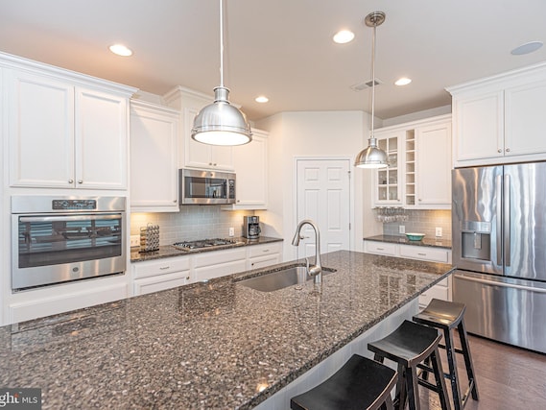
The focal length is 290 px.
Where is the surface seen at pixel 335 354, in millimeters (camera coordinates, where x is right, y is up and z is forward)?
(313, -747, 1428)

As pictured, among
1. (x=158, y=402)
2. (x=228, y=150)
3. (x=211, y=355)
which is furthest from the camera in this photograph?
(x=228, y=150)

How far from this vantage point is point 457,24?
79.6 inches

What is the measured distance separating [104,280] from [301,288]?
1821 mm

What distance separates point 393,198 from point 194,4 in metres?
3.29

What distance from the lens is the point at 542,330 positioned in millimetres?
2513

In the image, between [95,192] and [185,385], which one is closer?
[185,385]

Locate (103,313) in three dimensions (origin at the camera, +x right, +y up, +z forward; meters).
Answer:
(-0.75, -0.48, 1.31)

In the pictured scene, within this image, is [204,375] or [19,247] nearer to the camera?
[204,375]

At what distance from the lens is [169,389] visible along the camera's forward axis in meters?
0.76

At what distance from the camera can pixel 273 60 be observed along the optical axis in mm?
2604

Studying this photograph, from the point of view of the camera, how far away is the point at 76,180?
7.82 ft

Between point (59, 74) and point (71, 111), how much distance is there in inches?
11.0

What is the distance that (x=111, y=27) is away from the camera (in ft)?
6.97

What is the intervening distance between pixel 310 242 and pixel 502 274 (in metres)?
2.15

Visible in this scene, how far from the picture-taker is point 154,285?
281 cm

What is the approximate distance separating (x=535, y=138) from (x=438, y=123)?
1056 mm

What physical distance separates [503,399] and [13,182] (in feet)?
12.5

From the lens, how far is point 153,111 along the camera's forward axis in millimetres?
3059

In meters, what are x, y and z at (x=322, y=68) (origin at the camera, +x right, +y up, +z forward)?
(0.48, 1.31, 2.74)

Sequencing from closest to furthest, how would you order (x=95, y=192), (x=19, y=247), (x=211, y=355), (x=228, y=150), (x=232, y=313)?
1. (x=211, y=355)
2. (x=232, y=313)
3. (x=19, y=247)
4. (x=95, y=192)
5. (x=228, y=150)

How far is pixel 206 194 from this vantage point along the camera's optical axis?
3.46m
